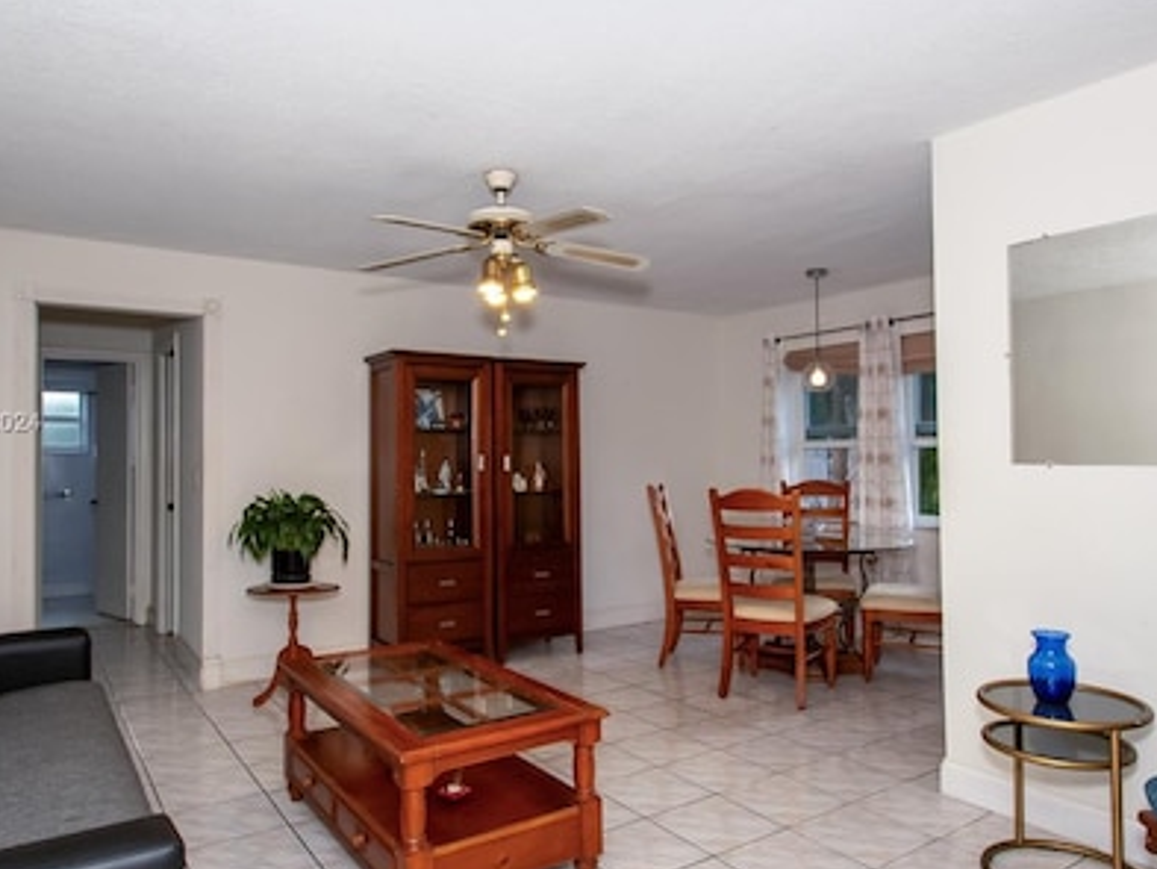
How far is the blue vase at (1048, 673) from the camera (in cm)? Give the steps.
Endpoints: (1051, 628), (1051, 708)
Real span ≈ 22.5 cm
Span in pixels = 708 - 628 = 80 px
Focal length ≈ 830 px
Distance = focal length × real span / span in pixels = 830 × 22.5 / 80 = 233.4 cm
